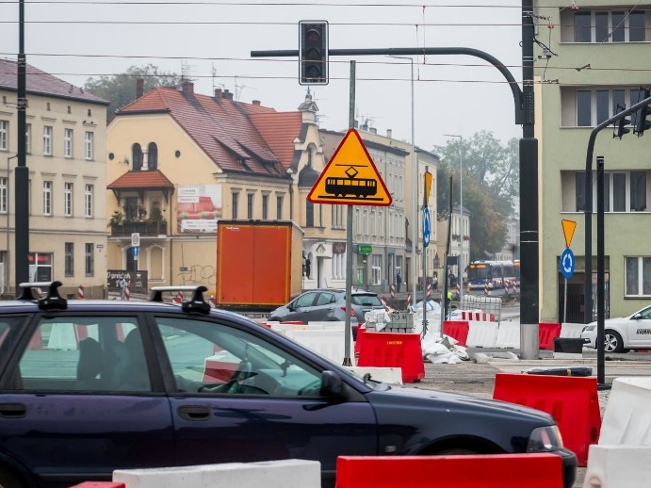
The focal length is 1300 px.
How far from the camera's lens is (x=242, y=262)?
41.0 m

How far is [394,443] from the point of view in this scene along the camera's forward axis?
7332 millimetres

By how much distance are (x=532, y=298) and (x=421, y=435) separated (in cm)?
1771

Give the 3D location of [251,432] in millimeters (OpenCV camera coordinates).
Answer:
(-412, 1045, 7215)

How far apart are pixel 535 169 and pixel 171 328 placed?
59.0ft

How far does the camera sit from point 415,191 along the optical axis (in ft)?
237

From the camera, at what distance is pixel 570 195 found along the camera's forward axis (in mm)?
48376

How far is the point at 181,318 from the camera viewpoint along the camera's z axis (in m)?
7.52

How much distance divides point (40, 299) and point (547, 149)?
137ft

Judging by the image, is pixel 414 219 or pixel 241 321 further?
pixel 414 219

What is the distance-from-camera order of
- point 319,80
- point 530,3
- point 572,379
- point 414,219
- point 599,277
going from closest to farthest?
1. point 572,379
2. point 599,277
3. point 319,80
4. point 530,3
5. point 414,219

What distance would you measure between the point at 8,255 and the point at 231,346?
212ft

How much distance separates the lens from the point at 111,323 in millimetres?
7392

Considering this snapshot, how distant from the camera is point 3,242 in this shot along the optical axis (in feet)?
232

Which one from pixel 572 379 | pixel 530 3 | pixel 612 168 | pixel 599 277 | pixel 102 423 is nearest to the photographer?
pixel 102 423

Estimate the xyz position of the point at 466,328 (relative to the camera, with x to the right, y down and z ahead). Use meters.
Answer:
(3.38, 2.02, 31.15)

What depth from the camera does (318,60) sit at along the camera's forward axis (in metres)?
20.8

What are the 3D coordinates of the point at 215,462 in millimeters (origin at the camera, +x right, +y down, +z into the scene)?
(-606, 1198, 7170)

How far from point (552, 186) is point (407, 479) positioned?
42846mm

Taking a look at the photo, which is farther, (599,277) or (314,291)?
(314,291)

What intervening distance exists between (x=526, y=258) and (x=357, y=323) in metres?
10.4

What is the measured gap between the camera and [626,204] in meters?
47.9

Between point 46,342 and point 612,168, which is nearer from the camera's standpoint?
point 46,342
